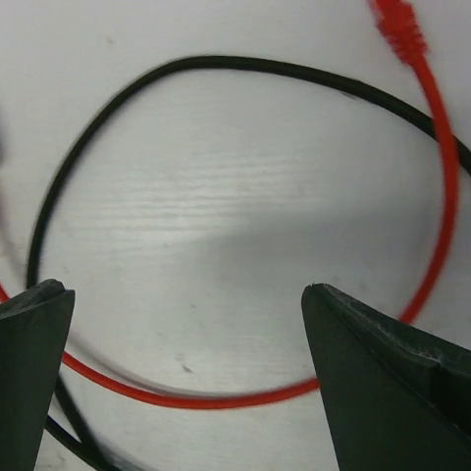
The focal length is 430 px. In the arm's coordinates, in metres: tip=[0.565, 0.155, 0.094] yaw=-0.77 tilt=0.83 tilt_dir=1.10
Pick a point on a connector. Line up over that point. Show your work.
Connector: pixel (409, 39)
Spot straight below the gripper: (232, 256)
Gap right in the image: about 0.079 m
Gap up in the image: about 0.099 m
Image right, in the arm's axes = (cos(yaw), sin(yaw)) = (cos(-0.77), sin(-0.77)) = (0.718, -0.696)
Image up, in the arm's axes = (-sin(yaw), cos(yaw)) = (0.696, 0.718)
Move = gap right * image right + gap up * image up = 0.079 * (0.718, -0.696) + 0.099 * (0.696, 0.718) = (0.126, 0.016) m
Goal = tip + move = (0.565, 0.155) + (0.126, 0.016) = (0.691, 0.171) m
Distance to move = sqrt(0.126^2 + 0.016^2) = 0.127 m
Lined up to begin with (within 0.02 m)? 0.127 >= 0.02, so no
